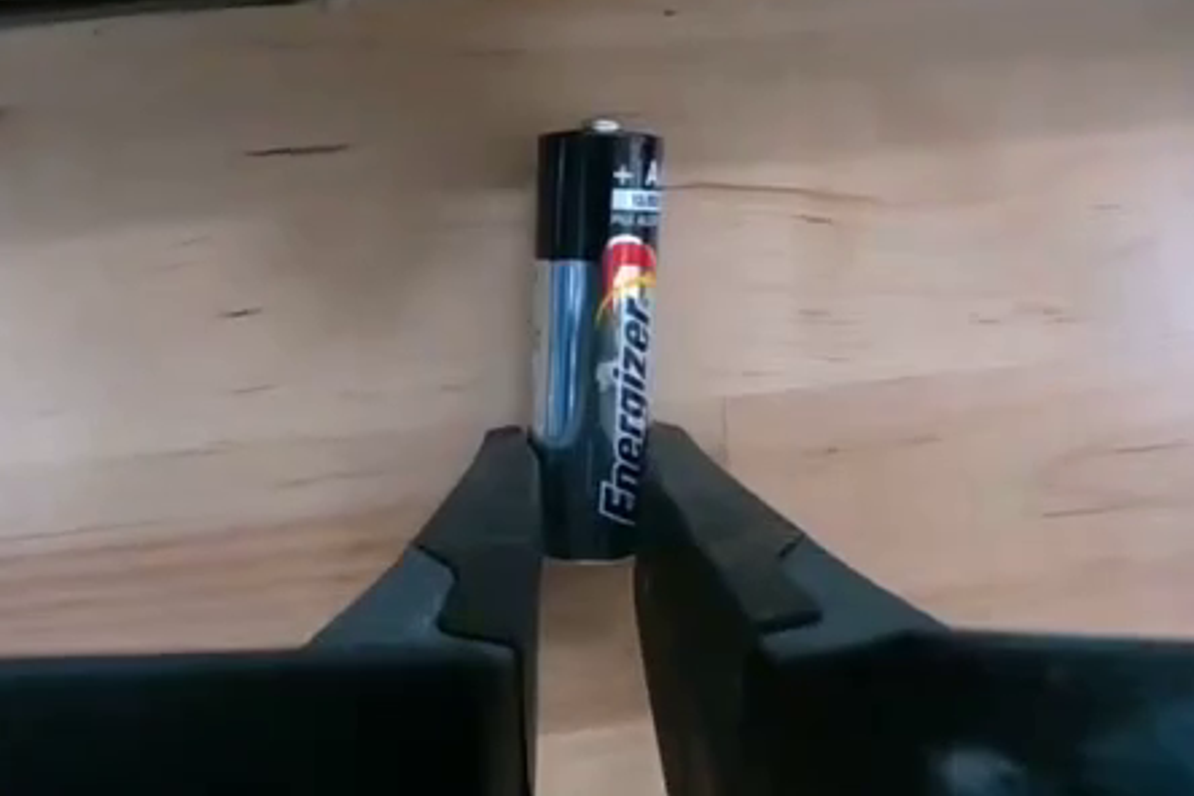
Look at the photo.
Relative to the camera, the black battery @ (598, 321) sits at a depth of 9 cm.
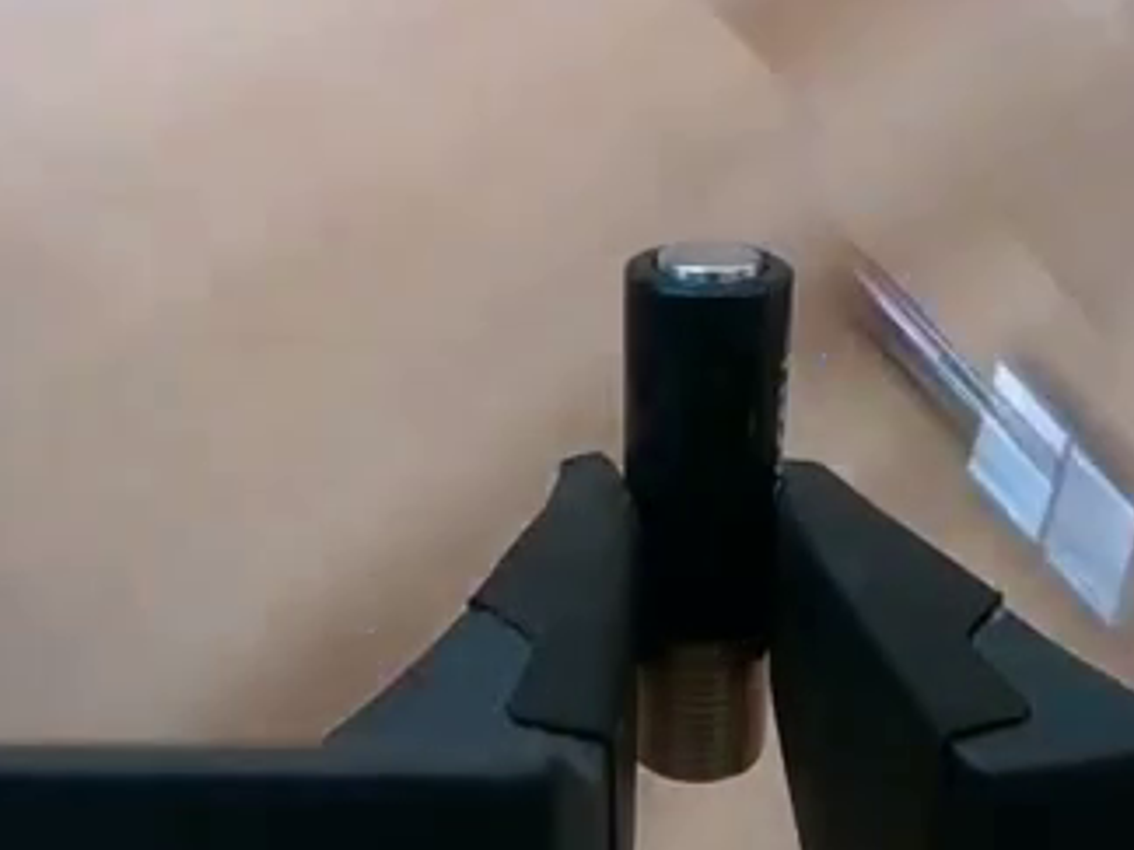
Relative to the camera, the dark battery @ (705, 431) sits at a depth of 9 cm.
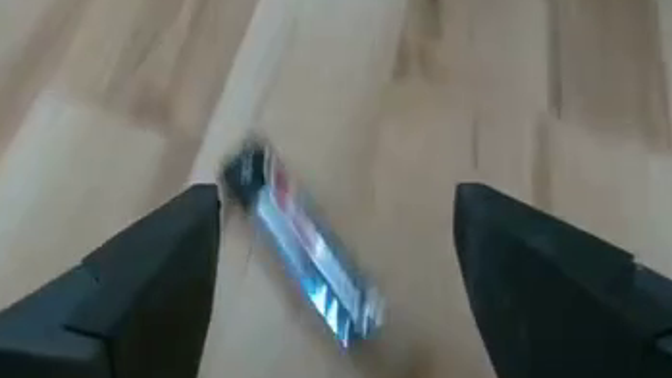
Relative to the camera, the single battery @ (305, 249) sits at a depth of 15 cm.
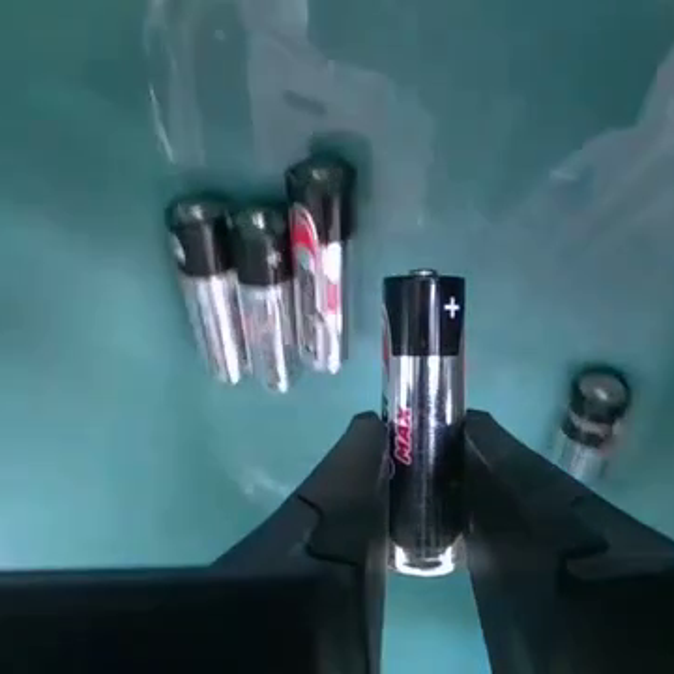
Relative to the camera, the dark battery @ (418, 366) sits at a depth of 9 cm.
